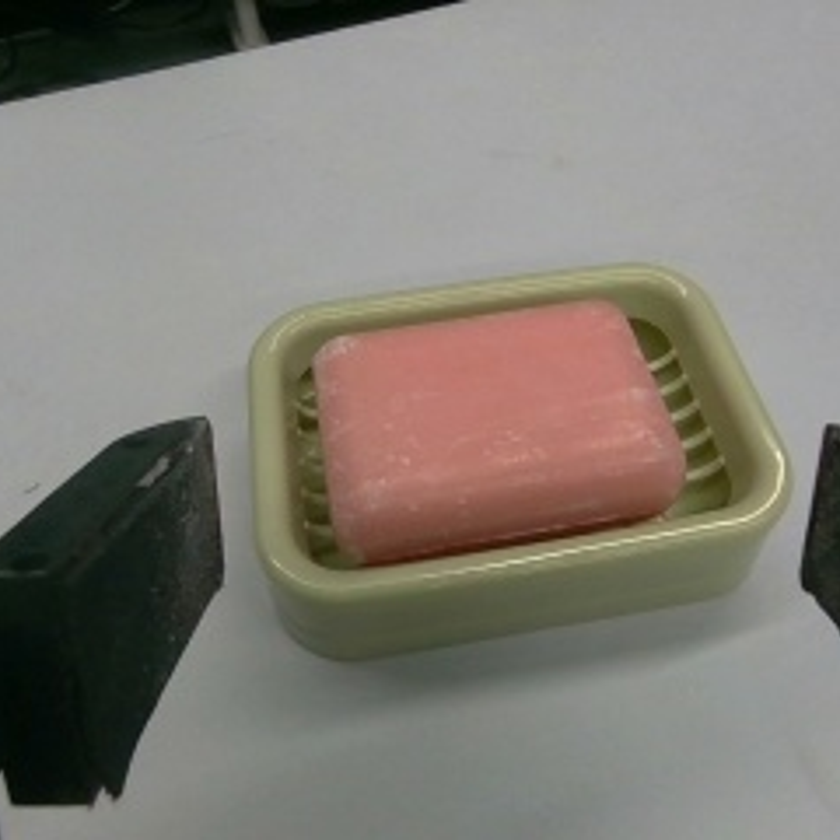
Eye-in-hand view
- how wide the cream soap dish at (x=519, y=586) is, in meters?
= 0.120
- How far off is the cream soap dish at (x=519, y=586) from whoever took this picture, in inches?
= 6.4
